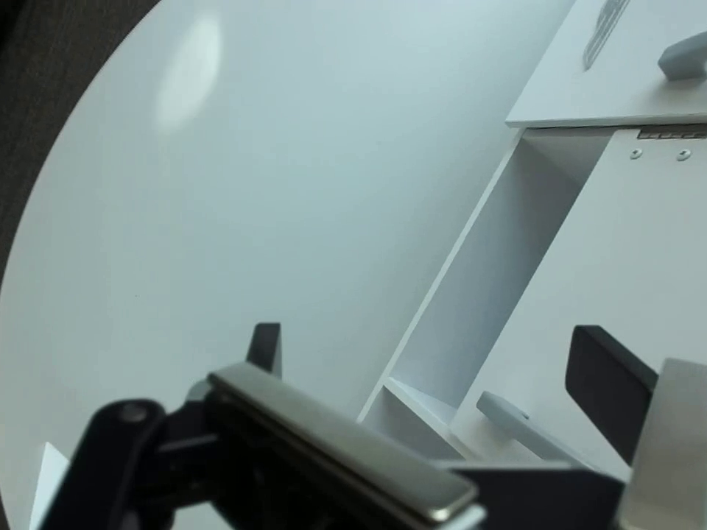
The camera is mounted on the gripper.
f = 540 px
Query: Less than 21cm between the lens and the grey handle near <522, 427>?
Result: no
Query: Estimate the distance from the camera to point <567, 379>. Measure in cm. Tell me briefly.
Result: 16.8cm from the camera.
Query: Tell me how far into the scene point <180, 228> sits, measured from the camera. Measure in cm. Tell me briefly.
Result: 44.2cm, roughly.
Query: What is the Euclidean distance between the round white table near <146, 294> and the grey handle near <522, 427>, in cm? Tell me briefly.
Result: My estimate is 31.0cm.
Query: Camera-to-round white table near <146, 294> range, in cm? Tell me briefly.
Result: Maybe 44.4cm.
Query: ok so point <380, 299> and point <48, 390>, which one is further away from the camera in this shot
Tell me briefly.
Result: Point <380, 299>.
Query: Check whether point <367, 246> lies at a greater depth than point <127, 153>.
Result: yes
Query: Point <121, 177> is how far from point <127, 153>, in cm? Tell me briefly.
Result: ~2.0cm
